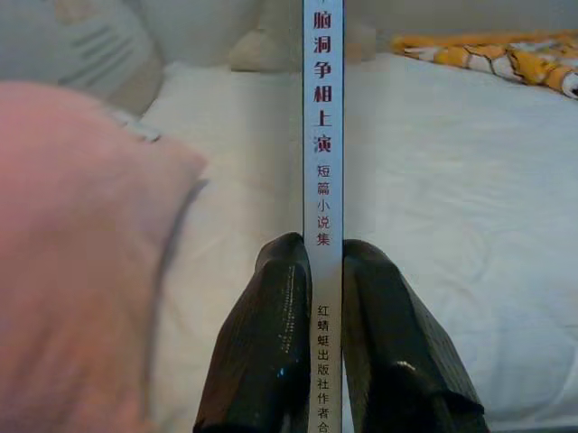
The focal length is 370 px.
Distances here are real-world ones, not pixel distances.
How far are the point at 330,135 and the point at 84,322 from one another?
20.4 centimetres

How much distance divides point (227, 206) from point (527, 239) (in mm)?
341

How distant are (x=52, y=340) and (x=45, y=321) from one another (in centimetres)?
1.1

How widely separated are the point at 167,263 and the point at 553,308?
1.185 feet

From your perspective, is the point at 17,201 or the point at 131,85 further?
the point at 131,85

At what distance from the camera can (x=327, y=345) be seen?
0.095 m

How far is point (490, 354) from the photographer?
12.07 inches

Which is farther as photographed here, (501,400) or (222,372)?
(501,400)

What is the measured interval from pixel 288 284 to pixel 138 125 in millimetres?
391

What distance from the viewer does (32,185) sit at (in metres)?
0.231

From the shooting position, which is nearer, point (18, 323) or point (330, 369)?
point (330, 369)

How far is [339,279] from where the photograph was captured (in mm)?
90

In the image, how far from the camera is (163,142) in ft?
1.368

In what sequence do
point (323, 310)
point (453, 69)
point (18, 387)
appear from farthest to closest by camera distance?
point (453, 69), point (18, 387), point (323, 310)

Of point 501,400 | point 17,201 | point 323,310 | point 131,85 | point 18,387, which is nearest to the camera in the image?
point 323,310

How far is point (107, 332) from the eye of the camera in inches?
9.08

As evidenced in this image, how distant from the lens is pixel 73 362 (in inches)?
7.93

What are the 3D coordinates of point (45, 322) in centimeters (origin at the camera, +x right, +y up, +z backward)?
(-13.3, -5.7, -19.6)

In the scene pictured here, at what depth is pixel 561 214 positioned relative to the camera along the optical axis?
44.0 centimetres

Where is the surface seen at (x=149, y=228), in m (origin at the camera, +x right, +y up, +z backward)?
(-0.128, -0.011, -0.326)

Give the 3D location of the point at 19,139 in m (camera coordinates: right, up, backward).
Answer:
(-0.193, 0.054, -0.258)

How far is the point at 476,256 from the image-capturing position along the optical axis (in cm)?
37.6

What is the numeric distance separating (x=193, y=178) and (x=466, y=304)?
0.336 meters
